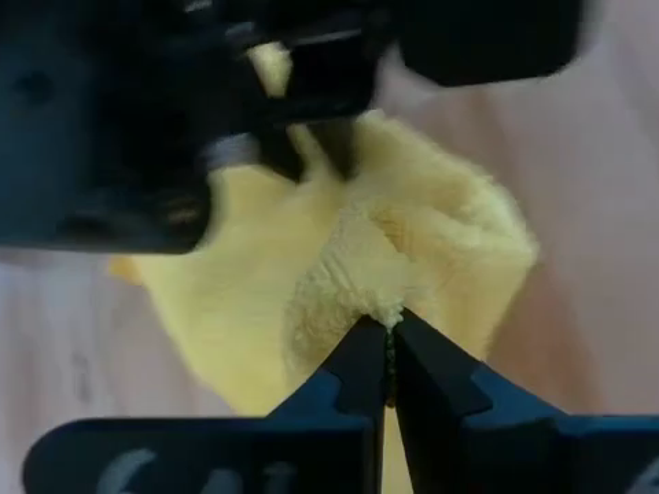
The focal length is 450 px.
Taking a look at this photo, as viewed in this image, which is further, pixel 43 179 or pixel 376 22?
pixel 376 22

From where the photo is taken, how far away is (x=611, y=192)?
0.152 m

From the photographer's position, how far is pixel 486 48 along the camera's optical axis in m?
0.088

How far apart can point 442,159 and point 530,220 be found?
4.0 centimetres

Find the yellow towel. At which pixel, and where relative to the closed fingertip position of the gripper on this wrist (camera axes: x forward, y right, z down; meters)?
(378, 291), offset (-0.006, -0.002, -0.010)

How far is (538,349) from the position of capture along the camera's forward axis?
0.512ft

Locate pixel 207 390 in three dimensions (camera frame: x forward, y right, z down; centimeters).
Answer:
(21.9, -5.9, 7.0)

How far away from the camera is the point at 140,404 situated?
23.7 cm

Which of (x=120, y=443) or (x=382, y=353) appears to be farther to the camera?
(x=382, y=353)

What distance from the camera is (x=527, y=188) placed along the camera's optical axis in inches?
6.47

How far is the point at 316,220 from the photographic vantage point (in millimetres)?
195

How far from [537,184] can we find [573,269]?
34mm

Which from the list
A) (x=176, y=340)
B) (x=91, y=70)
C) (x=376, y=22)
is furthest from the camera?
(x=176, y=340)

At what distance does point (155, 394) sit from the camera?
233mm

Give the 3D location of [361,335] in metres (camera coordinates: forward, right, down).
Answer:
(0.088, 0.006, 0.018)

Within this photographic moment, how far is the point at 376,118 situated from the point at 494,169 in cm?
5.1

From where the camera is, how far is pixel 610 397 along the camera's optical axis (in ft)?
0.474

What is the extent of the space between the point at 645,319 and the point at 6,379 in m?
0.353
